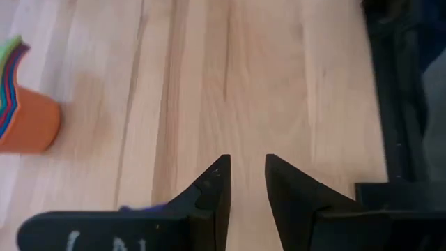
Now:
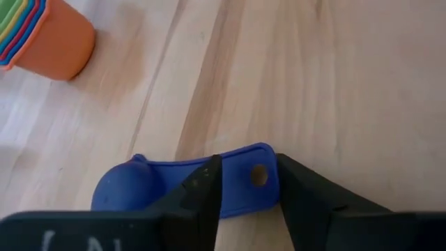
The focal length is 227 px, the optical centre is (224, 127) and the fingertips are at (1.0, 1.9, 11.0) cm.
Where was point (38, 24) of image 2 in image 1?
[13, 118]
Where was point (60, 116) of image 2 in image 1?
[39, 184]
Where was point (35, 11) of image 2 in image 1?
[9, 109]
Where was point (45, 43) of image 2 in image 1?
[19, 130]
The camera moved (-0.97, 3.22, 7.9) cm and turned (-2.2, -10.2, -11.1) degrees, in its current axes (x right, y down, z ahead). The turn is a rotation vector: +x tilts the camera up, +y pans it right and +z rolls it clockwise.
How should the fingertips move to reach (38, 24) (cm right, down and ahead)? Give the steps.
Match in image 1: (13, 118)
Lens distortion: small
Without the rotation = (13, 118) rotated by (2.2, 10.2, 11.1) degrees = (83, 79)
Shift in y = 79 − 24 = 55 px
Pixels from centre = 79 − 127 = -48 px
Depth = (focal length × move down − pixels from centre × move ahead) / shift = (227 × 3.22 − (-48) × 7.9) / 55 = (730.94 − (-379.2)) / 55 = 1110.14 / 55 = 20.2 cm
Right of the camera ≈ -16.8 cm
Down from the camera ≈ -9.4 cm
From the fingertips = (right, down, depth) − fingertips = (-16.8, -9.4, 20.2) − (1.0, 1.9, 11.0) = (-17.8, -11.3, 9.2) cm
Would the fingertips close on that exact spot? no
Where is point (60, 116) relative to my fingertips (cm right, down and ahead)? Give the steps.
Match in image 1: (39, 184)
Lens distortion: small
Without the rotation = (39, 184) rotated by (2.2, 10.2, 11.1) degrees = (93, 140)
Shift in x = 93 − 60 = 33 px
Pixels from centre = 93 − 224 = -131 px
Depth = (focal length × move right − pixels from centre × move ahead) / shift = (227 × (-0.97) − (-131) × 7.9) / 33 = (-220.19 − (-1034.9)) / 33 = 814.71 / 33 = 24.7 cm
Right of the camera ≈ -18.1 cm
Down from the camera ≈ -1.3 cm
From the fingertips = (right, down, depth) − fingertips = (-18.1, -1.3, 24.7) − (1.0, 1.9, 11.0) = (-19.1, -3.2, 13.7) cm
Would the fingertips close on that exact spot? no
